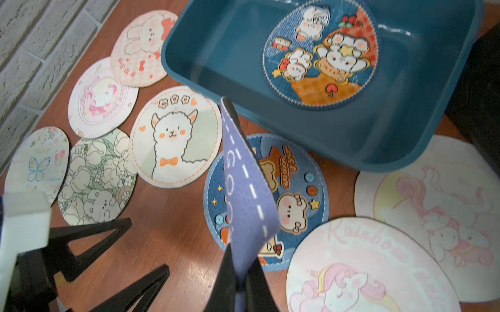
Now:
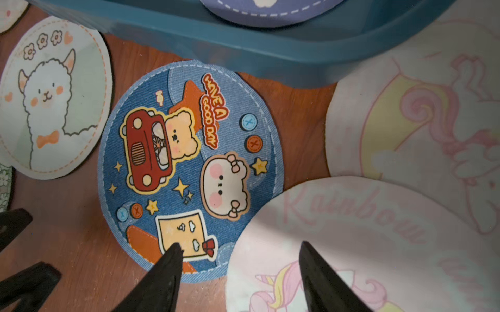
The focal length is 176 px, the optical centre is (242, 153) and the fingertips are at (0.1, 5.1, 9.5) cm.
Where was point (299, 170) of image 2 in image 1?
[338, 210]
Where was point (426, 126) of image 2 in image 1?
[409, 198]
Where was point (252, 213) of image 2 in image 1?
[308, 232]
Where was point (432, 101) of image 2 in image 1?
[413, 186]
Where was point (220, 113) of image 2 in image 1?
[292, 168]
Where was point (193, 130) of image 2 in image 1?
[274, 175]
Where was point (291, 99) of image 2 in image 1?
[335, 169]
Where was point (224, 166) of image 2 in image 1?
[292, 200]
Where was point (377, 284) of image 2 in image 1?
[380, 283]
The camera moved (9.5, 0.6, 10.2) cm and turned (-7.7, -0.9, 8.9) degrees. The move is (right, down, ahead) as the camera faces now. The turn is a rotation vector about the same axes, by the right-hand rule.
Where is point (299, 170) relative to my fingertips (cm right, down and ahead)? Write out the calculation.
In image 1: (338, 210)
Lens distortion: small
Corrected for the turn = (338, 210) rotated by (7.7, 0.9, -8.9) degrees = (345, 170)
Parallax in x = 345 - 299 = 46 px
Pixels from centre = 345 - 242 = 103 px
Depth = (focal length × move right - pixels from centre × move ahead) / parallax = (176 × 9.5 - 103 × 10.2) / 46 = (1672 - 1050.6) / 46 = 621.4 / 46 = 13.5 cm
Right of the camera = (x - centre x) × depth / focal length = (299 - 242) × 13.5 / 176 = 4.4 cm
Down from the camera = (y - centre y) × depth / focal length = (170 - 153) × 13.5 / 176 = 1.3 cm
From the fingertips = (right, down, depth) - fingertips = (4.4, 1.3, 13.5) - (0.1, 5.1, 9.5) = (4.3, -3.8, 4.0) cm
If I closed now, would that point be between the fingertips? no
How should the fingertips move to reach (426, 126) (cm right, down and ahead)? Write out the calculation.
In image 1: (409, 198)
Lens distortion: small, but non-square pixels can throw off triangulation
Depth by eye ≈ 11.5 cm
Right of the camera = (x - centre x) × depth / focal length = (426 - 242) × 11.5 / 176 = 12.0 cm
Down from the camera = (y - centre y) × depth / focal length = (126 - 153) × 11.5 / 176 = -1.8 cm
From the fingertips = (right, down, depth) - fingertips = (12.0, -1.8, 11.5) - (0.1, 5.1, 9.5) = (11.9, -6.9, 2.0) cm
If I closed now, would that point be between the fingertips? no
